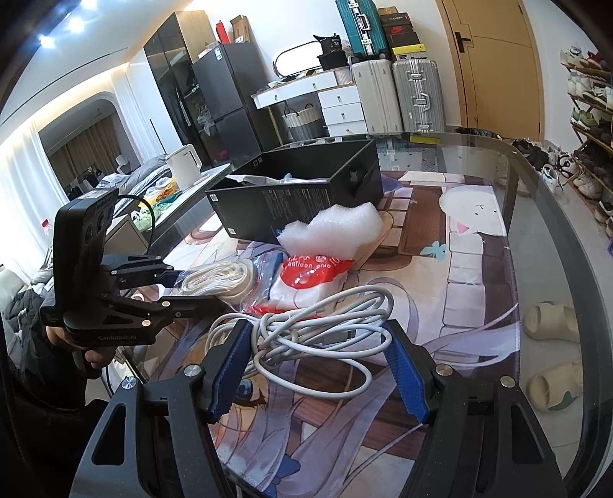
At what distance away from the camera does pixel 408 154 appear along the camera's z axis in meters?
0.464

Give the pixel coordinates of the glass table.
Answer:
(543,214)

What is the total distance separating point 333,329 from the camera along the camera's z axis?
0.389ft

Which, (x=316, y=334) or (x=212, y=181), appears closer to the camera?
(x=316, y=334)

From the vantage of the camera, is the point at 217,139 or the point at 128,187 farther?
the point at 217,139

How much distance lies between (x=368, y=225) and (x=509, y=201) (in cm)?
46.0

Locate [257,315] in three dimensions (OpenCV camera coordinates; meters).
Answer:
(-0.046, 0.037, 0.171)

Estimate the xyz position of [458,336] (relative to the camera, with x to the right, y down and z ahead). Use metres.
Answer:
(0.093, 0.047, 0.131)

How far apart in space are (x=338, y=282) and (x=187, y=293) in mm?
138

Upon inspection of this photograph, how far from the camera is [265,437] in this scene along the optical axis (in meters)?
0.115

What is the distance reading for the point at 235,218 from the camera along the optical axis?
26.3 centimetres

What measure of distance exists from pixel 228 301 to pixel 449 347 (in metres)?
0.175

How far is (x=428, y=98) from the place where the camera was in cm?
124.5

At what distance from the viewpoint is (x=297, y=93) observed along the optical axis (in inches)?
63.97

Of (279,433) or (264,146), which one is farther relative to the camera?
(264,146)

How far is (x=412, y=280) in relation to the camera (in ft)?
0.577

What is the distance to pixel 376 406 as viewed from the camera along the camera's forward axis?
116mm

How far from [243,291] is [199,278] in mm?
56
